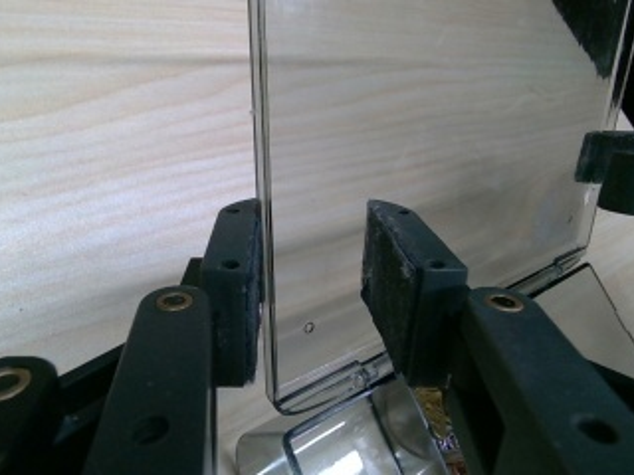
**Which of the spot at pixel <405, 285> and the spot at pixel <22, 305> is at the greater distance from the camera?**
the spot at pixel <22, 305>

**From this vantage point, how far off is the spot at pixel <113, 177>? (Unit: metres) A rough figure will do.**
0.15 m

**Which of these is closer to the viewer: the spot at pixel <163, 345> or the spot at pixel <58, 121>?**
the spot at pixel <163, 345>

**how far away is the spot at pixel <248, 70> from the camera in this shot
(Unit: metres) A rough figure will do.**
0.21 m

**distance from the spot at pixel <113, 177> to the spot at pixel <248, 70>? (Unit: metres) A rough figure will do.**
0.09 m

